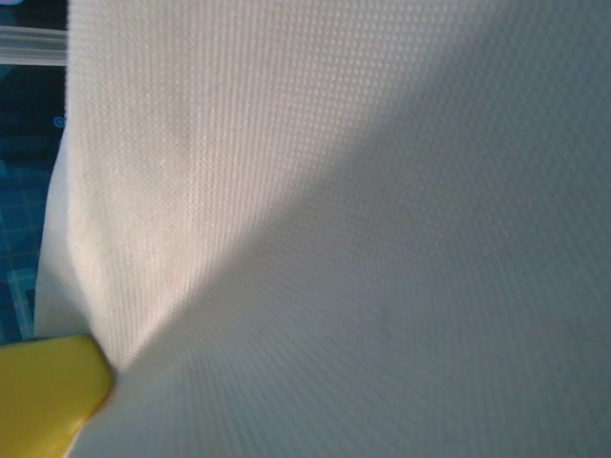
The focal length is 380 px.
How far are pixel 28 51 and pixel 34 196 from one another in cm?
22.7

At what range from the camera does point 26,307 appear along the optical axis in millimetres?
571

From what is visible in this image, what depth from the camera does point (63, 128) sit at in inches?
24.33

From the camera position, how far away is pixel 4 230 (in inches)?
22.31

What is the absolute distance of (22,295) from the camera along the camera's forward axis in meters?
0.570

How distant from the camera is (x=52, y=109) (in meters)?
0.611

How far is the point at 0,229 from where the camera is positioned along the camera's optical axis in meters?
0.565

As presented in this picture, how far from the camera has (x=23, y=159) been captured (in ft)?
1.922

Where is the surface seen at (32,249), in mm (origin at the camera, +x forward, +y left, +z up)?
(582, 432, -26)

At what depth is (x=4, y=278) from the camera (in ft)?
1.842

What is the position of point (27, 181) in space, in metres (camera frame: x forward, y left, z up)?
(0.586, 0.444, 0.081)

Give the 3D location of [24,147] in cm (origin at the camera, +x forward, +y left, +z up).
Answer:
(58.8, 44.9, 13.6)

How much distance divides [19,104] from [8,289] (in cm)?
29.2

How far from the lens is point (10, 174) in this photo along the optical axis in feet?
1.889
